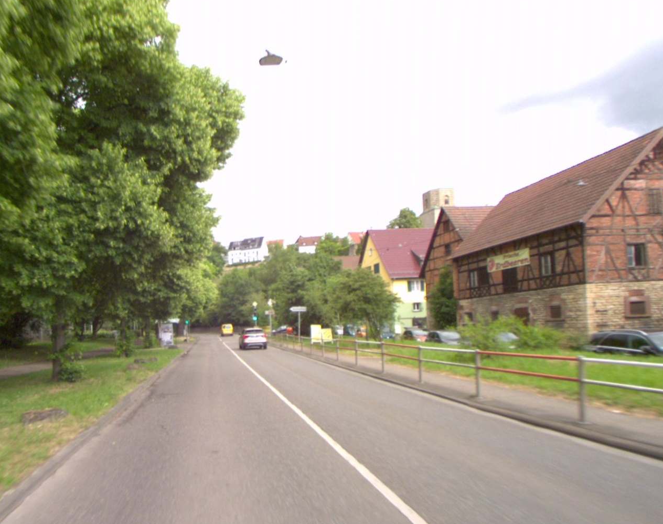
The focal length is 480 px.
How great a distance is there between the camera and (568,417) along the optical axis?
876 centimetres

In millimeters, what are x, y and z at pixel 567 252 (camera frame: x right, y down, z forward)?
(12278, -188, 30802)

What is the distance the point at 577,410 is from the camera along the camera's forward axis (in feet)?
30.3

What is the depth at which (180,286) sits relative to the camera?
25.0 metres

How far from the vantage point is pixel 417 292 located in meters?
63.9

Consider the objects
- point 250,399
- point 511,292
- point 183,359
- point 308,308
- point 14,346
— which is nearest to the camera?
point 250,399

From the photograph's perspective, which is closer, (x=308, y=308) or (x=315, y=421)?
(x=315, y=421)

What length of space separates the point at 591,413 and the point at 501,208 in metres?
33.9

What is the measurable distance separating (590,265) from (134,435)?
91.4 feet

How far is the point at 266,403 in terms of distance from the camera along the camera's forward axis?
1016 centimetres

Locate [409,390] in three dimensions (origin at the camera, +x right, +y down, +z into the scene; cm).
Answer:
(178, 316, 1216)

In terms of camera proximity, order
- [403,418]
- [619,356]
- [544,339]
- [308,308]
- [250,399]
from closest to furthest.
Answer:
[403,418], [250,399], [619,356], [544,339], [308,308]

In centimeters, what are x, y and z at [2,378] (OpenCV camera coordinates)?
(-1269, 434, 1568)

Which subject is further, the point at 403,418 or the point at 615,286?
the point at 615,286

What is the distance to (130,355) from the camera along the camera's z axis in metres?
25.3

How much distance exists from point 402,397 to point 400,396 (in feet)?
1.05

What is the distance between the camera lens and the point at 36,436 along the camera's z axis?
19.4ft

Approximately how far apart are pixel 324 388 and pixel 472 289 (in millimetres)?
27837

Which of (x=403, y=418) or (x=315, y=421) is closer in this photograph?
(x=315, y=421)

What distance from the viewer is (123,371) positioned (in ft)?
54.1

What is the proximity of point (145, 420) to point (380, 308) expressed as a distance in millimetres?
17538

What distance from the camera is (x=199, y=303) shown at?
49.8 m

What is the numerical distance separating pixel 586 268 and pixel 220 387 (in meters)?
23.2
